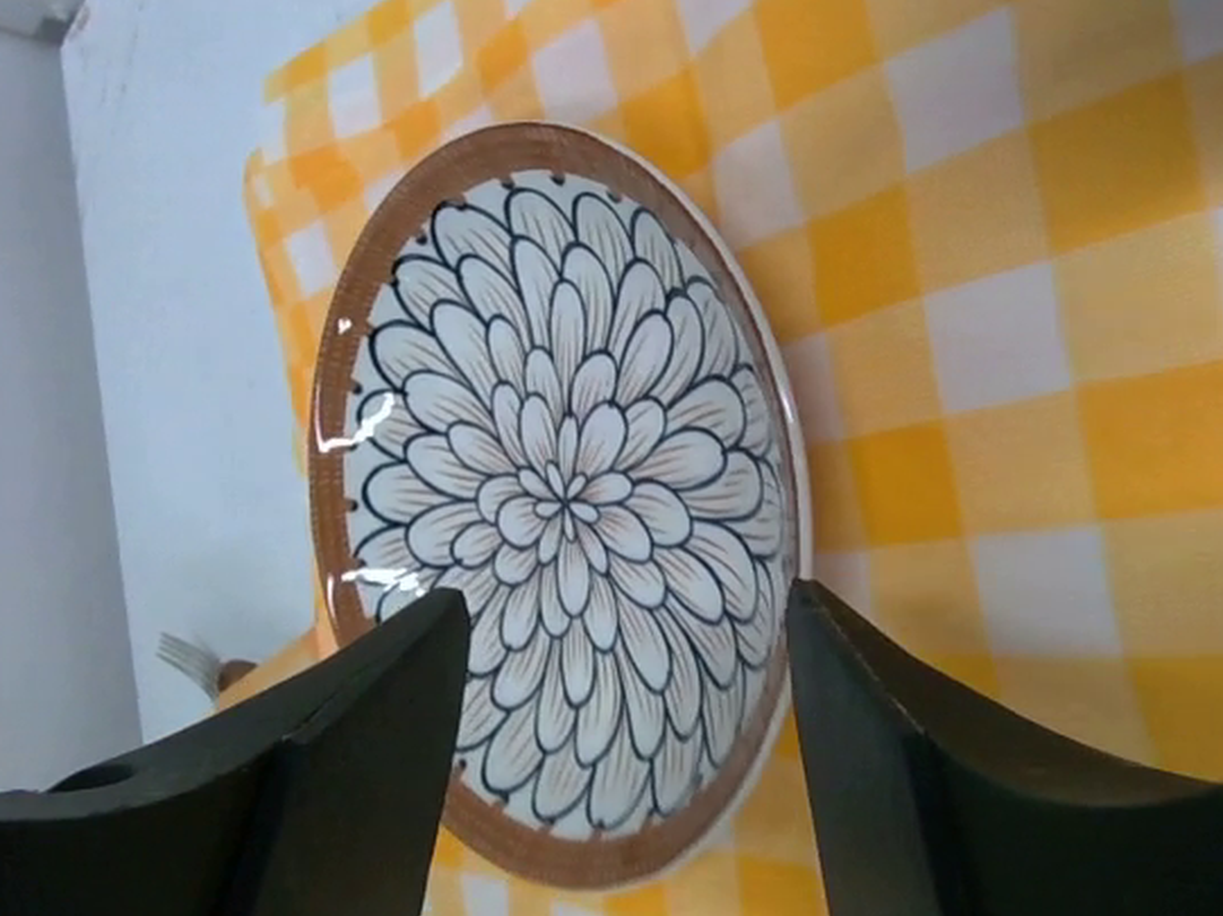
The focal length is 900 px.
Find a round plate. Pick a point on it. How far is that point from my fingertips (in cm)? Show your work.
Where the fingertips would meet: pixel (626, 604), depth ≈ 14.9 cm
Round plate: pixel (554, 435), depth ≈ 26.6 cm
Ahead = object depth − fingertip depth = 26.6 − 14.9 = 11.7 cm
Right of the fingertips ≈ -2.5 cm
Down from the fingertips ≈ -3.5 cm
Distance = √(ahead² + right² + down²) = √(11.7² + (-2.5)² + (-3.5)²) = 12.5 cm
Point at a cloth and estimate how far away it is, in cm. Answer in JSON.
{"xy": [1043, 193], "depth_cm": 16.6}
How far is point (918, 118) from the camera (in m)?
0.180
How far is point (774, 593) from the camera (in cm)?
20.0
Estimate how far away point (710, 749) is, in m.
0.217
